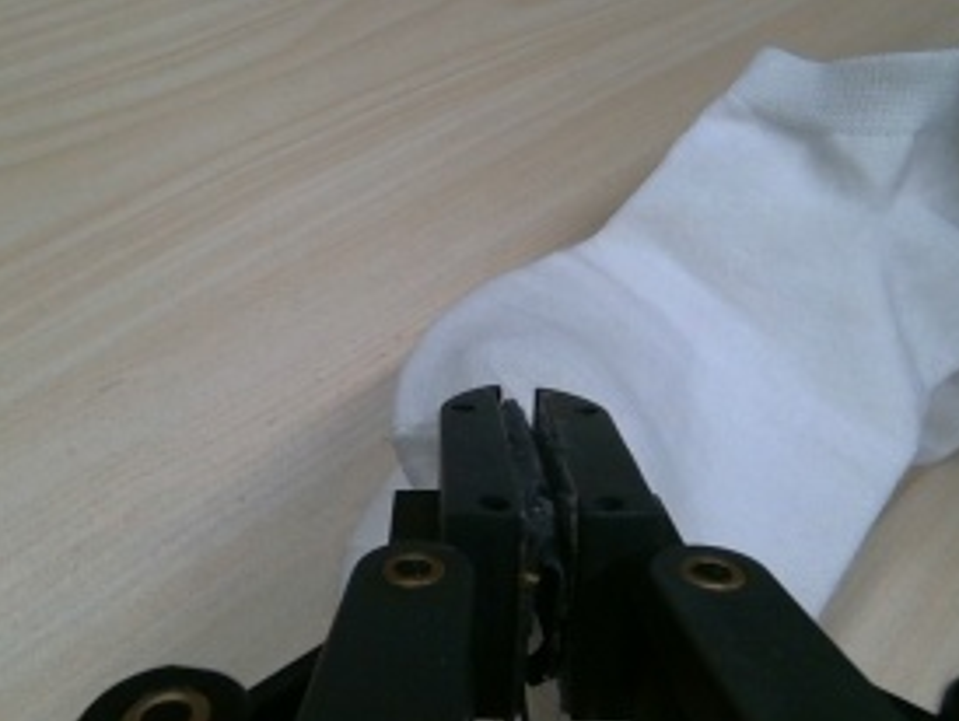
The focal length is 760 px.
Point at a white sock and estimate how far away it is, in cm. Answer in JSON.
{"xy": [782, 302], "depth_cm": 16.7}
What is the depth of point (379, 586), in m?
0.070
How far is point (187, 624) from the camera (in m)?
0.146
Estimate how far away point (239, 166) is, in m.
0.207
